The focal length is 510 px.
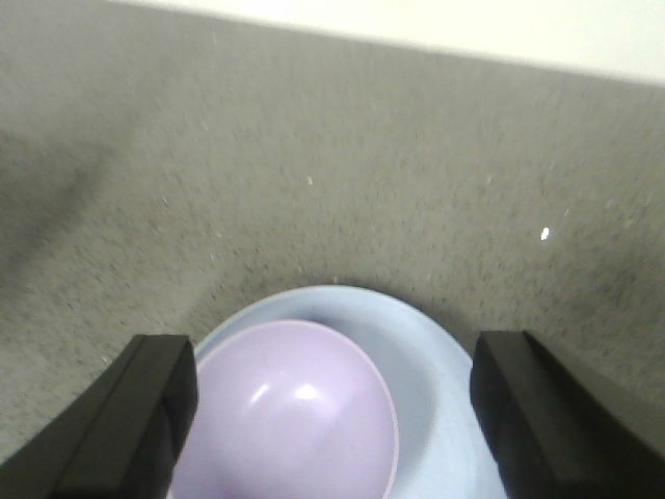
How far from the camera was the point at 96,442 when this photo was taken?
0.078 meters

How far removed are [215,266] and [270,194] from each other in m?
0.083

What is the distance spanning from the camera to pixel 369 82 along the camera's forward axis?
0.532m

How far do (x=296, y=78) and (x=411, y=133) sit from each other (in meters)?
0.147

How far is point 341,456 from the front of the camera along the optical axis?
32.7 centimetres

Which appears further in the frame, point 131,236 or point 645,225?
point 131,236

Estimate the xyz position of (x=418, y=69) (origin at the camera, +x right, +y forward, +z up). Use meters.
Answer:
(0.088, 0.534, 0.169)

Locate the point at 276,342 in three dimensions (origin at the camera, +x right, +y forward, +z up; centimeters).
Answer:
(-3.7, 33.5, -7.2)

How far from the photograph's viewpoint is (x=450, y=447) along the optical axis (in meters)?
0.323

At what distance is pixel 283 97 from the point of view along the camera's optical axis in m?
0.534

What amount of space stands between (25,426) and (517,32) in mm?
516

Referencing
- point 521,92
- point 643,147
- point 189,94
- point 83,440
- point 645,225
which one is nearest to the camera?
point 83,440

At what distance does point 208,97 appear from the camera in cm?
54.7

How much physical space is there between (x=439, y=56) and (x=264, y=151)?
20.8cm

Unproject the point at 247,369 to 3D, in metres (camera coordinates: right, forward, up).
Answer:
(-0.056, 0.338, -0.090)

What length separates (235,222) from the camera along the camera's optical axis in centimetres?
45.1

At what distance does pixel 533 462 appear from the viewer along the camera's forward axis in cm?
8.2

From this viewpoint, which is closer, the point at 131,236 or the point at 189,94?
the point at 131,236

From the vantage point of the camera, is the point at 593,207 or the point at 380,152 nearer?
the point at 593,207

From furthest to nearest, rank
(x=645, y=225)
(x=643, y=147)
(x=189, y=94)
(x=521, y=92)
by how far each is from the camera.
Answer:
1. (x=189, y=94)
2. (x=521, y=92)
3. (x=643, y=147)
4. (x=645, y=225)

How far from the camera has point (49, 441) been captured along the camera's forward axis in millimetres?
78

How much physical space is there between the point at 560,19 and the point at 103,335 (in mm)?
462

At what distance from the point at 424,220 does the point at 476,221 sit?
4.2cm
